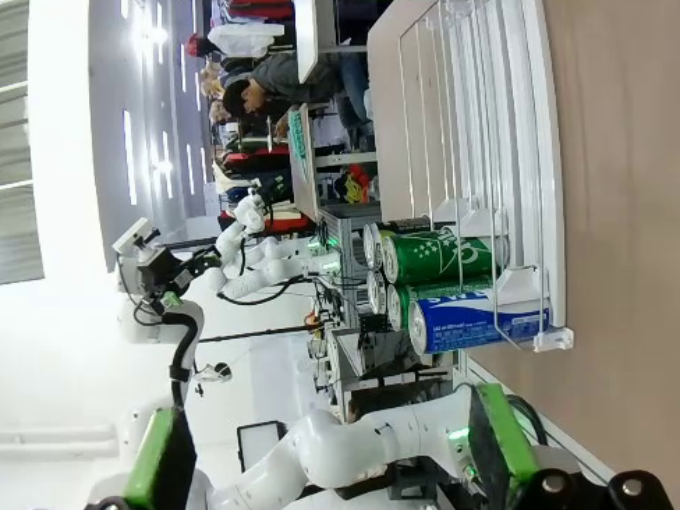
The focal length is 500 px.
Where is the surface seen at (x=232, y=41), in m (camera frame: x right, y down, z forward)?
(-1.115, -2.204, 4.798)

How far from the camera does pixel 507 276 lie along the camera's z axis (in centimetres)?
46.7

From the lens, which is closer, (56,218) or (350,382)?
(350,382)

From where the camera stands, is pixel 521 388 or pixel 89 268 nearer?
pixel 521 388

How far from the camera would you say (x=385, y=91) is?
0.972m

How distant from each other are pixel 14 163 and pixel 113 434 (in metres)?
2.912

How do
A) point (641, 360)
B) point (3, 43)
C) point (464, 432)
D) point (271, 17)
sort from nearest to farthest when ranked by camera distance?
point (641, 360) → point (464, 432) → point (3, 43) → point (271, 17)

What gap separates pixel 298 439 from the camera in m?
0.945

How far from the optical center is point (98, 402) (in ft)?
14.716

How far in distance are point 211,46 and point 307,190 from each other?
334.2 centimetres

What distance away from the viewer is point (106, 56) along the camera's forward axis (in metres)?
4.633

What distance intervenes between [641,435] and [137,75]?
6.355 meters

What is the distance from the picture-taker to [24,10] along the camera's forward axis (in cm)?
408.6

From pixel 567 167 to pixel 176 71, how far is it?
7525 millimetres

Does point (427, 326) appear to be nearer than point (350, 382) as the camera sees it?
Yes

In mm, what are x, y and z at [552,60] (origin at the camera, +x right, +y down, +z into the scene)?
(196, -183, 417)

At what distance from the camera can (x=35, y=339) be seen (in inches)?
170.76

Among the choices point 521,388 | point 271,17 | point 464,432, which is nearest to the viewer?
point 521,388

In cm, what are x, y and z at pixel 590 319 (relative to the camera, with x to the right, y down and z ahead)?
(22.5, 5.7, 41.3)

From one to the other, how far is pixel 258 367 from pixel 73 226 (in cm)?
225.1

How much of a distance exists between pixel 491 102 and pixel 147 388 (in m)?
4.739

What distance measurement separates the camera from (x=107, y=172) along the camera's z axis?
462.1 centimetres

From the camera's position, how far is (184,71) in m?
7.072
